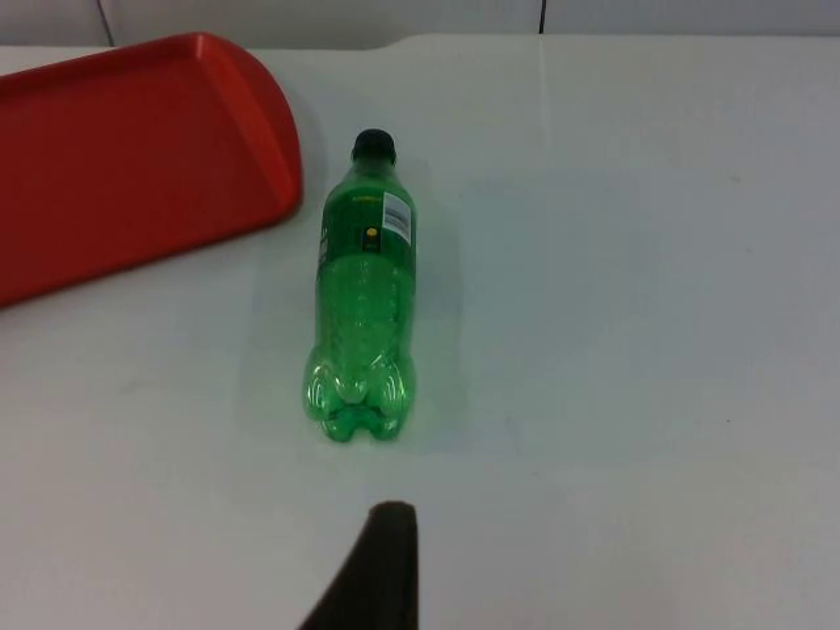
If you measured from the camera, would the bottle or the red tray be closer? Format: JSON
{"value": "bottle"}

